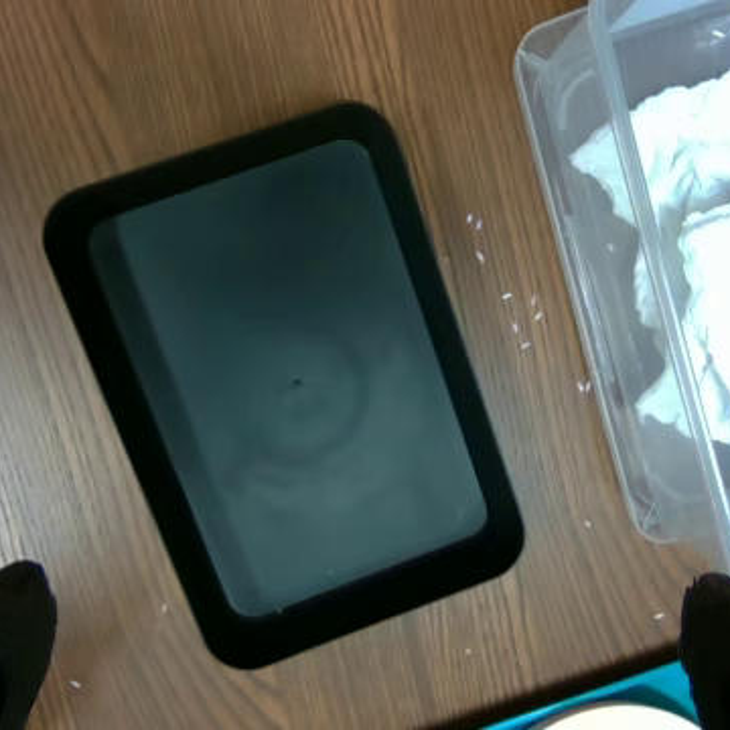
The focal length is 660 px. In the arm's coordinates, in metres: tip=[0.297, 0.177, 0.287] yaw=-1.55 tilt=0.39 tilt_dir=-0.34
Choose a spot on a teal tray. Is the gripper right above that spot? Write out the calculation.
Teal tray: pixel (655, 688)
Where the gripper would land: (297, 378)
Offset right in the picture ~ 0.232 m
Offset up in the picture ~ -0.205 m
Picture right, in the arm's axes = (cos(yaw), sin(yaw)) = (cos(-1.55), sin(-1.55)) = (0.021, -1.000)
Picture up, in the arm's axes = (-sin(yaw), cos(yaw)) = (1.000, 0.021)
Move = offset right * picture right + offset up * picture up = 0.232 * (0.021, -1.000) + (-0.205) * (1.000, 0.021) = (-0.200, -0.236) m
Goal = tip + move = (0.297, 0.177) + (-0.200, -0.236) = (0.097, -0.059) m
Length of the move = sqrt((-0.200)**2 + (-0.236)**2) = 0.309 m
Lined up (within 0.02 m)? 0.309 >= 0.02, so no
